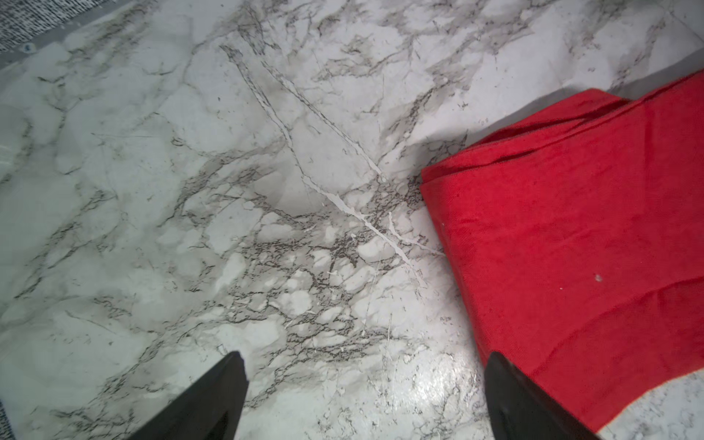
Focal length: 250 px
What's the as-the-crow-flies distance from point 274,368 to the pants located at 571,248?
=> 29.0cm.
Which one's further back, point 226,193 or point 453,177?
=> Point 226,193.
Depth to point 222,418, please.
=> 8.5cm.
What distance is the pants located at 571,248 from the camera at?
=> 22.3cm.
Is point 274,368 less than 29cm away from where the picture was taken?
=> Yep.
